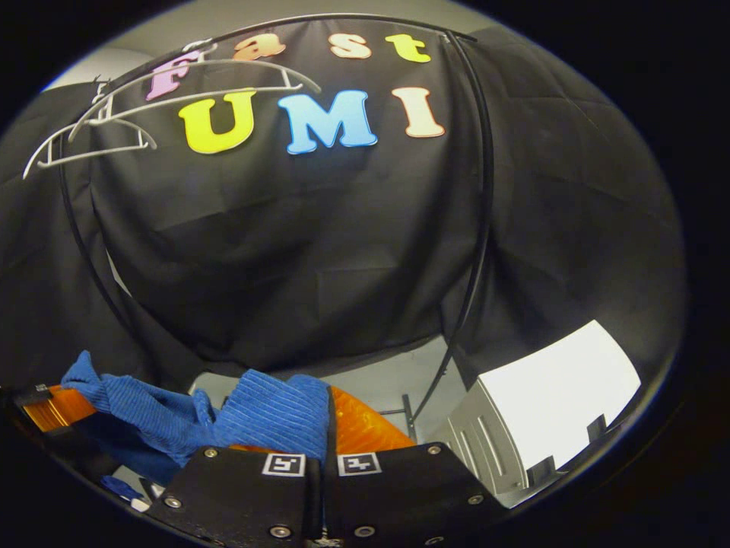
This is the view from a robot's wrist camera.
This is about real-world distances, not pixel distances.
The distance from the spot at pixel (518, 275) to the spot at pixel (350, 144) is 80.8 cm.
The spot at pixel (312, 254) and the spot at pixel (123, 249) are 78.7 cm apart.
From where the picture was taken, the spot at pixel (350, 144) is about 75.2 cm away.
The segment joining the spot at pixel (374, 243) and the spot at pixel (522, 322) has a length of 69.2 cm.
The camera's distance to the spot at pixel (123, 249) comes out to 58.5 cm.
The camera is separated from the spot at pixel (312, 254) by 86.9 cm.
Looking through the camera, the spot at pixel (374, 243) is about 90.2 cm away.
